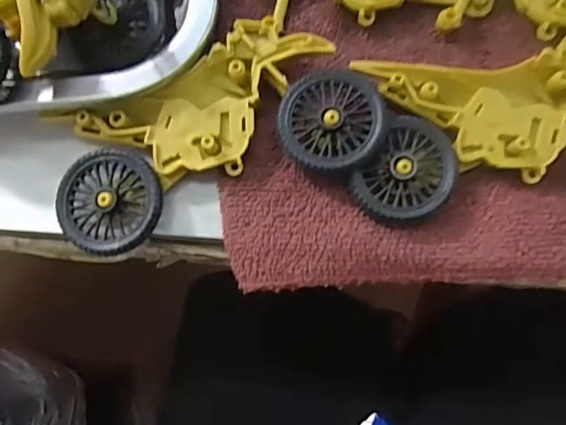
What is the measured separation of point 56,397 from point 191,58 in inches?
11.26

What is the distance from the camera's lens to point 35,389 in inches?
12.92

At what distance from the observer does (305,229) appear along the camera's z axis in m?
0.178

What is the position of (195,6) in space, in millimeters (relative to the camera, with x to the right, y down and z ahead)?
(-33, -77, 185)

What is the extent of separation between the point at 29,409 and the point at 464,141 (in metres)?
0.304

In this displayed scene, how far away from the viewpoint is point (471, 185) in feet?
0.593

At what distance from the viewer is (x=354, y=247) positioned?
0.579 ft

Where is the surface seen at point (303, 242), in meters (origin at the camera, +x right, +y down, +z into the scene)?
(0.007, 0.011, 0.177)

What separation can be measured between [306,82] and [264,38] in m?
0.025

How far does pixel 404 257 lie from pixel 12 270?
966 mm

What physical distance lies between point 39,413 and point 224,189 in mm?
246

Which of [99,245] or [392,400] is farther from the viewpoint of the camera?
[392,400]

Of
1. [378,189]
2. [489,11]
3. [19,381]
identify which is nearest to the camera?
[378,189]

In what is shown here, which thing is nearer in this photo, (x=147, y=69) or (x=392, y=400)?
(x=147, y=69)

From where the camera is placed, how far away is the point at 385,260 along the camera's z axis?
0.582 feet

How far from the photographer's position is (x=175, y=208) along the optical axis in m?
0.185

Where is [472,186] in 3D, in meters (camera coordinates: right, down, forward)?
(0.069, -0.009, 0.181)

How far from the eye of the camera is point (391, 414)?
354 mm

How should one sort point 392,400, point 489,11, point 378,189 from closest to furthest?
point 378,189, point 489,11, point 392,400

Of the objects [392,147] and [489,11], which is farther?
[489,11]

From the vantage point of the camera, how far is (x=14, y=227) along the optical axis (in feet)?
0.622

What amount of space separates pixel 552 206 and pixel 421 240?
0.048 meters

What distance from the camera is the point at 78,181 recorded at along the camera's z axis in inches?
7.13
